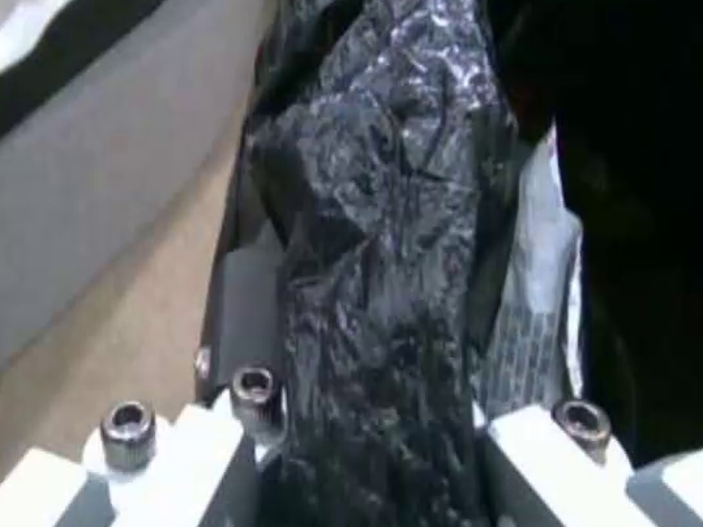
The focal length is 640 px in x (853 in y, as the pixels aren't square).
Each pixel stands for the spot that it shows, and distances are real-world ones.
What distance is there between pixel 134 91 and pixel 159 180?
0.116 metres

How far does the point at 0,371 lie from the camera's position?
54.3 centimetres

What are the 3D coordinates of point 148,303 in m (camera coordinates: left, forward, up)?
(0.215, 0.651, -0.031)

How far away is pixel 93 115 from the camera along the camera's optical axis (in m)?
0.562

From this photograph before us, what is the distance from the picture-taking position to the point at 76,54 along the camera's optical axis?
0.513 m

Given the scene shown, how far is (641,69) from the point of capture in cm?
19.6

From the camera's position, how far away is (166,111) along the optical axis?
0.694m

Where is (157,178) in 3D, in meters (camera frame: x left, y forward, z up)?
(0.226, 0.713, 0.074)

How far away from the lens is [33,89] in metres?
0.468

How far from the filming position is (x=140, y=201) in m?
0.687

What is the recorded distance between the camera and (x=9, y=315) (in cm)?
53.0

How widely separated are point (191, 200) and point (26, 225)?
27.9cm

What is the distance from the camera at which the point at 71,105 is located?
1.728 ft

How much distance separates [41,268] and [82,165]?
0.081m

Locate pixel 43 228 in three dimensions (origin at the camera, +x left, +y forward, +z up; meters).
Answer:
(0.276, 0.537, 0.023)
